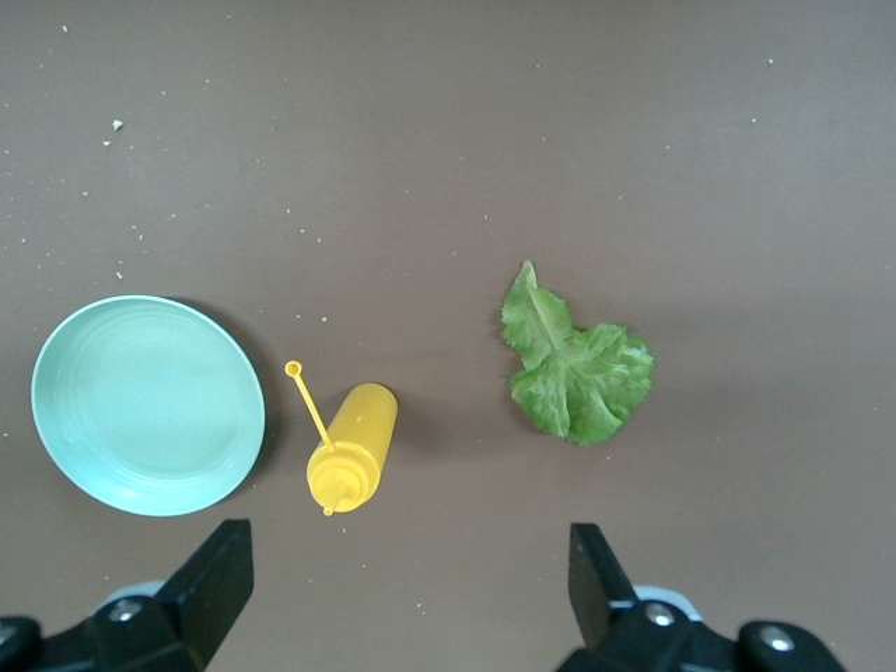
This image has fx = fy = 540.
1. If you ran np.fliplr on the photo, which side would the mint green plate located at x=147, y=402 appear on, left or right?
Right
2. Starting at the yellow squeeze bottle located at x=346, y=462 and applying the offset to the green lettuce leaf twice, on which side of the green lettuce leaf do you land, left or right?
Right
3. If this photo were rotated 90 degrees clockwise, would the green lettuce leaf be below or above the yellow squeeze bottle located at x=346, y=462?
Below
